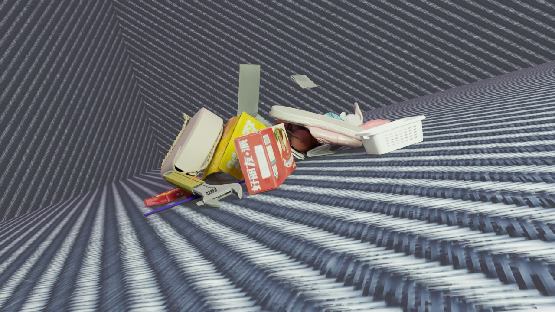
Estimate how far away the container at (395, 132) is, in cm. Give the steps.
Endpoints: (359, 138), (425, 117)
Physical size ≈ 14.2 cm
Size in the image = sqrt((425 - 359)^2 + (138 - 117)^2) = 69 px
Focal length ≈ 400 px
Distance from the camera = focal length * physical size / size in the image = 400 * 14.2 / 69 = 82.3 cm
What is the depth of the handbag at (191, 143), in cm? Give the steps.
Endpoints: (161, 177), (222, 120)
Physical size ≈ 22.6 cm
Size in the image = sqrt((222 - 161)^2 + (177 - 120)^2) = 83 px
Distance from the camera = focal length * physical size / size in the image = 400 * 22.6 / 83 = 108.9 cm
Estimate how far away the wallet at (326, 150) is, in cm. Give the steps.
Endpoints: (307, 152), (343, 146)
Physical size ≈ 9.8 cm
Size in the image = sqrt((343 - 307)^2 + (152 - 146)^2) = 36 px
Distance from the camera = focal length * physical size / size in the image = 400 * 9.8 / 36 = 108.9 cm
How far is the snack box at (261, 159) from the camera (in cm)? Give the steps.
Endpoints: (257, 131), (275, 189)
Physical size ≈ 12.9 cm
Size in the image = sqrt((275 - 257)^2 + (189 - 131)^2) = 61 px
Distance from the camera = focal length * physical size / size in the image = 400 * 12.9 / 61 = 84.6 cm
